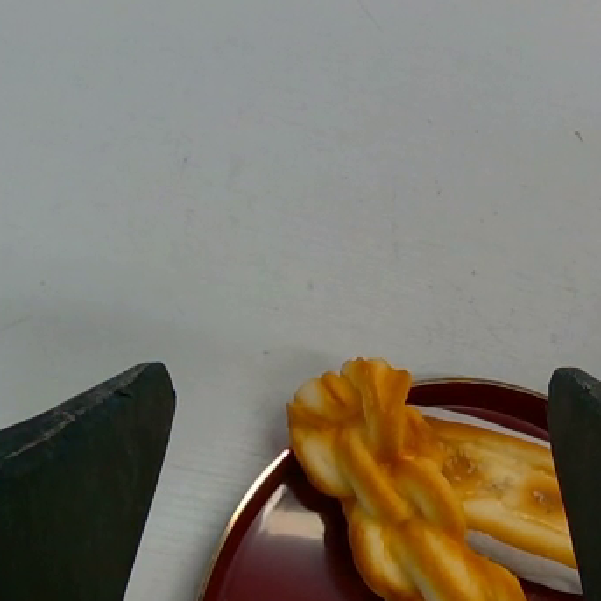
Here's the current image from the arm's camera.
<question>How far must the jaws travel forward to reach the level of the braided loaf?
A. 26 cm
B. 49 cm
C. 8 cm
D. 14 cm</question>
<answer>C</answer>
